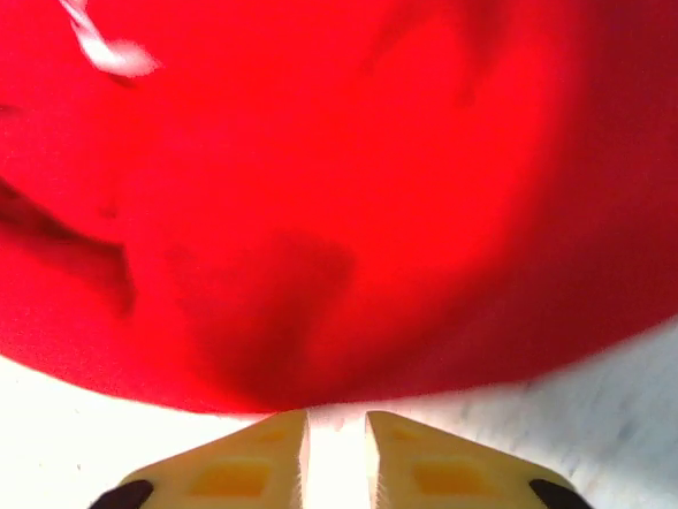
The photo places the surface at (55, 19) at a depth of 21 centimeters.
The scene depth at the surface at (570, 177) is 13 centimeters.
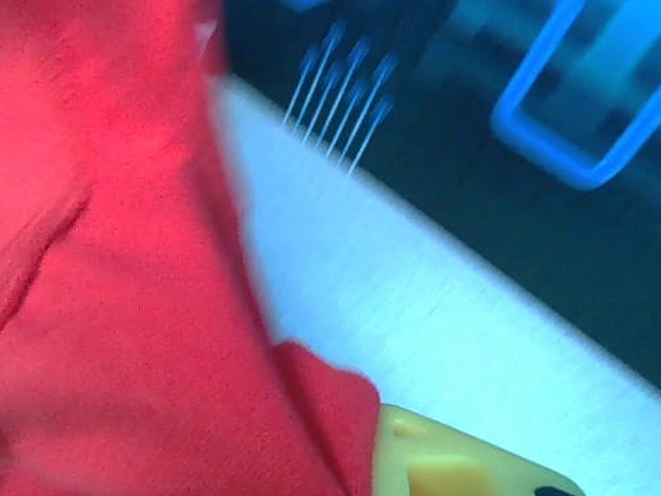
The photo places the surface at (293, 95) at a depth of 65 centimeters.
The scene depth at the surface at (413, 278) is 52 centimeters.
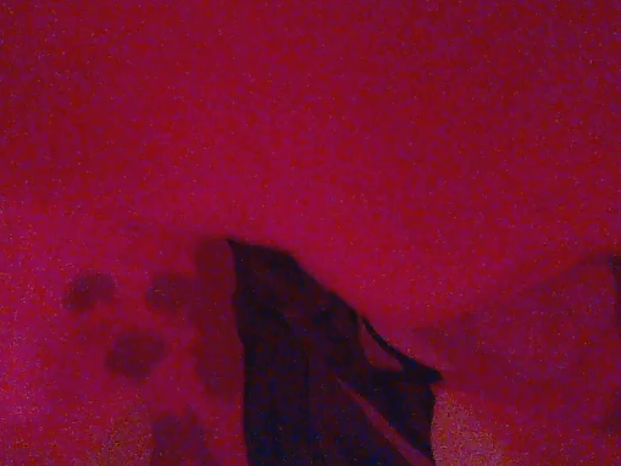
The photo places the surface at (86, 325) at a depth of 15 centimeters.
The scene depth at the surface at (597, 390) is 17 centimeters.
